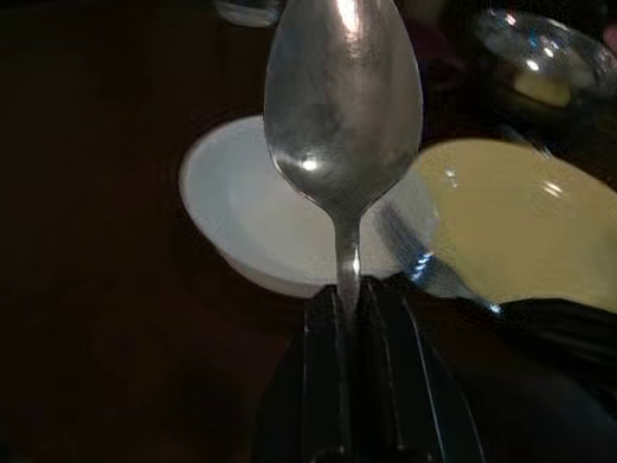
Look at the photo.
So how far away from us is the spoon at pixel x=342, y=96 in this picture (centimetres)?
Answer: Approximately 11.6 centimetres.
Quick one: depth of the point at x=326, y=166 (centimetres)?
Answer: 11.9 centimetres or so.
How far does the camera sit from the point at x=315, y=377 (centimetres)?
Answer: Depth: 7.5 centimetres.
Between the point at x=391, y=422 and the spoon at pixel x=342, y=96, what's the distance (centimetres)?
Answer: Straight line: 7.6 centimetres.
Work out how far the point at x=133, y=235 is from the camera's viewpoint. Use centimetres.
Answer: Estimated at 30.3 centimetres.
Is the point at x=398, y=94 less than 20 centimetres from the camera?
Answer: yes
